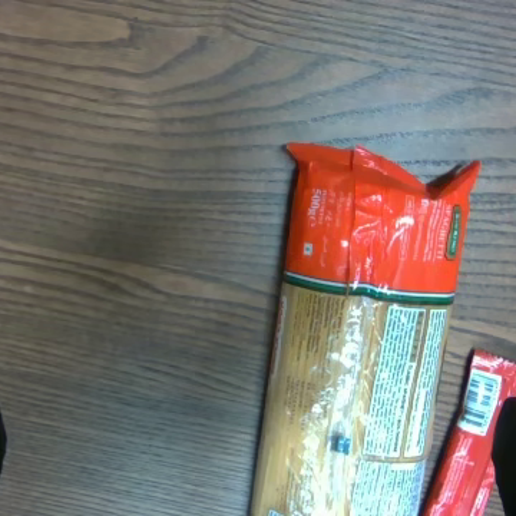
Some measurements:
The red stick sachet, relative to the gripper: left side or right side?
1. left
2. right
2. right
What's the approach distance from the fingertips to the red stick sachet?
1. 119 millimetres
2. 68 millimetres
1. 119 millimetres
